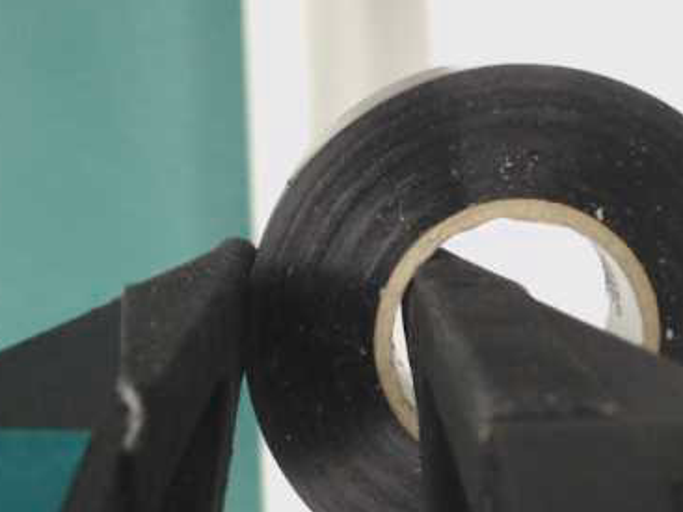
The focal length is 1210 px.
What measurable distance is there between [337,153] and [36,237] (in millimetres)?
123

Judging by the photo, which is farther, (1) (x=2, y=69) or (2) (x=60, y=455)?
(1) (x=2, y=69)

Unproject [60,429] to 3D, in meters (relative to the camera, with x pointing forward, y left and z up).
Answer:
(0.090, 0.021, -0.013)

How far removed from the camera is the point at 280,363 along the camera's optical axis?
0.491ft

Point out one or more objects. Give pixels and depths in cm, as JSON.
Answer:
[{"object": "black roll", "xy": [546, 136], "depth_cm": 14.8}]

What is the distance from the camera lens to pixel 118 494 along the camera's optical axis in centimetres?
9.1

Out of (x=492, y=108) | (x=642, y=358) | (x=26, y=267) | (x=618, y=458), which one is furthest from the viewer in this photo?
(x=26, y=267)

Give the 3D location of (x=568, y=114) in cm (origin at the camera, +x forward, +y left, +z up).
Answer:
(14.8, -2.8, 1.7)

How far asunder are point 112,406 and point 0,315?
16.5cm

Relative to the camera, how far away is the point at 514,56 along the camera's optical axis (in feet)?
0.86

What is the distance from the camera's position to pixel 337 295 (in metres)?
0.15

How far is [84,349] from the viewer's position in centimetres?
10.9

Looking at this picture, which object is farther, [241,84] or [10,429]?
[241,84]

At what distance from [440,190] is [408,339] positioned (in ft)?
0.06

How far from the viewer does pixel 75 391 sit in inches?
3.86

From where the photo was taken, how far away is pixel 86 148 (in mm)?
255

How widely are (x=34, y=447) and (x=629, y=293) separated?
87mm

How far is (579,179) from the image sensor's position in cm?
14.9
